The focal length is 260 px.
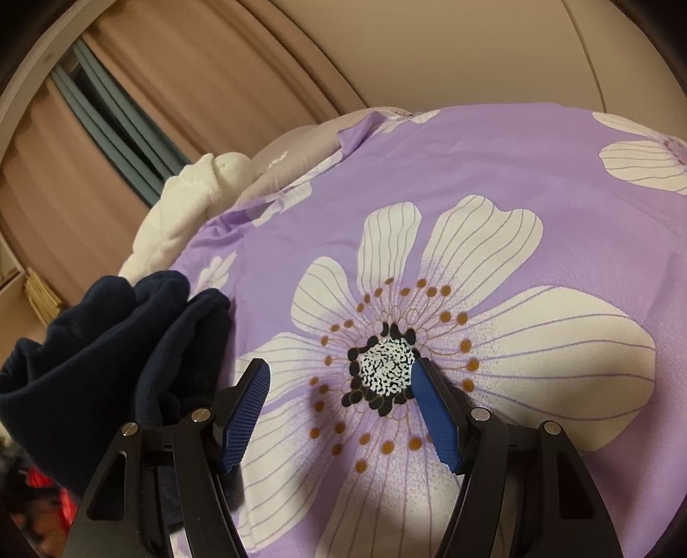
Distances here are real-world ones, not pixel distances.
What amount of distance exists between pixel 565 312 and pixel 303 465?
128 mm

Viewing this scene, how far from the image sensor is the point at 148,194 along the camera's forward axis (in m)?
1.007

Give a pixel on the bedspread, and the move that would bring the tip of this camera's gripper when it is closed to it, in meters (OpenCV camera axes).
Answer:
(515, 179), offset (0.111, -0.108, 0.001)

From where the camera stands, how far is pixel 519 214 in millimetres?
113

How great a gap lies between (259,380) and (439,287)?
93 mm

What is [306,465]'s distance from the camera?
0.332 ft

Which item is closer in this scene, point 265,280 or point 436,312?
point 436,312

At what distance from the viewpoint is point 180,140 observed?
93.8 cm

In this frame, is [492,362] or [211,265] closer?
[492,362]

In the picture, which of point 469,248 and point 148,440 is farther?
point 469,248

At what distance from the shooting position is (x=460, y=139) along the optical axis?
211mm

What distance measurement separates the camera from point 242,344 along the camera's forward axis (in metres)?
0.208

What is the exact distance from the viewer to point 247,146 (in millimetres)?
1096

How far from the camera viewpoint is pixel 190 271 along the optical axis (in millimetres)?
555

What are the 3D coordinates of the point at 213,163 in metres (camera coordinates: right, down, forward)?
(-0.326, -0.328, 0.558)

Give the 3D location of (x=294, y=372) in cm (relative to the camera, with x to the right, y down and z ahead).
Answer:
(-2.7, 4.8, 14.9)

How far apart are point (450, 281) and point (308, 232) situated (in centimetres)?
19.9

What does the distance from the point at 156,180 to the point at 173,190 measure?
0.704 meters
